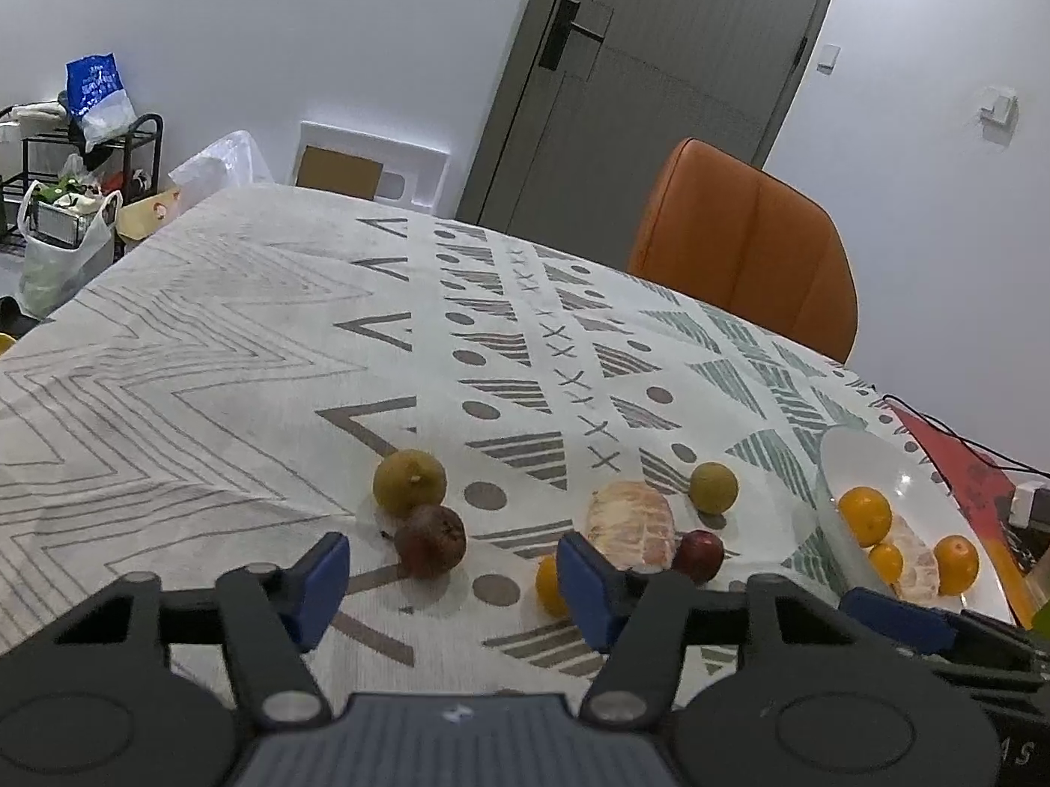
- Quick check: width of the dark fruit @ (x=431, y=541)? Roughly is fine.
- Around 1 inch.
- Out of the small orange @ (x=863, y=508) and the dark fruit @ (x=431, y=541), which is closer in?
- The dark fruit.
